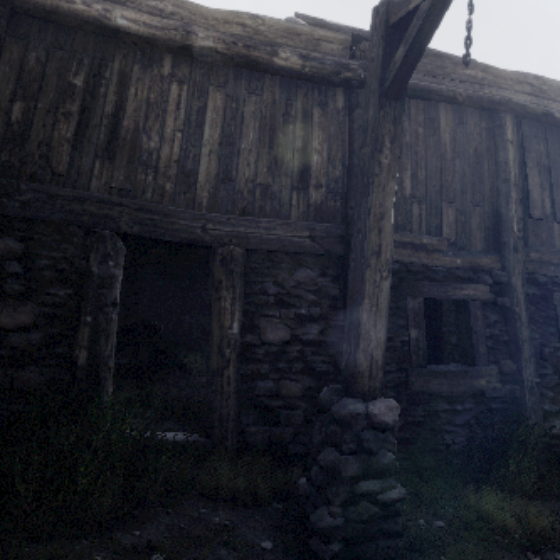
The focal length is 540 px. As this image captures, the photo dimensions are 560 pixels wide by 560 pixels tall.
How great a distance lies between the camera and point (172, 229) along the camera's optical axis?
6533 millimetres

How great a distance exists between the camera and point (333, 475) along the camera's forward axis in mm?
4560

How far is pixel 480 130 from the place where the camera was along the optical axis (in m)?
7.79

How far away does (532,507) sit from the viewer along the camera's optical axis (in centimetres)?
588

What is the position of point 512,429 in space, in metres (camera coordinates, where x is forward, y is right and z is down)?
(7.32, 3.18, 2.01)

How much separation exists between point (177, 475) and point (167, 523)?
66 cm

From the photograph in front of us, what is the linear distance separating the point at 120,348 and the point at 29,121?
739 centimetres

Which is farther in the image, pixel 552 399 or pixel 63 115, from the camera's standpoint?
pixel 552 399

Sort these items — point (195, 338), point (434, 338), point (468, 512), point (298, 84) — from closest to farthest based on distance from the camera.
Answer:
point (468, 512), point (298, 84), point (434, 338), point (195, 338)

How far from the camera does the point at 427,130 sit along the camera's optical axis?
7.59 meters

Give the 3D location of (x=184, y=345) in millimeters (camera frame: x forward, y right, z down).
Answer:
(15460, -2597, 1739)

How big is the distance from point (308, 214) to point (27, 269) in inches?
131

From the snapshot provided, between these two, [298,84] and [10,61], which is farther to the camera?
[298,84]

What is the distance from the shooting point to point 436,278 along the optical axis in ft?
24.2

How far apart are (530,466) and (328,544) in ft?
12.7

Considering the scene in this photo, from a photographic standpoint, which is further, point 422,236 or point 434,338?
point 434,338

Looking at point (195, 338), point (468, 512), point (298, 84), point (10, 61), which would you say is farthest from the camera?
point (195, 338)

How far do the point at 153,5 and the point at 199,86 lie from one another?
3.97 feet

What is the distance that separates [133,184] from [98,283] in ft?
4.08

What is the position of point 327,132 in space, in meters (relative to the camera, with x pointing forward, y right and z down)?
(7.20, 0.66, -2.05)

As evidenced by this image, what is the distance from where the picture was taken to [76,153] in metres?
6.40

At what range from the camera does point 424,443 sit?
7.03 m

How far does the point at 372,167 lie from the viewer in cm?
463
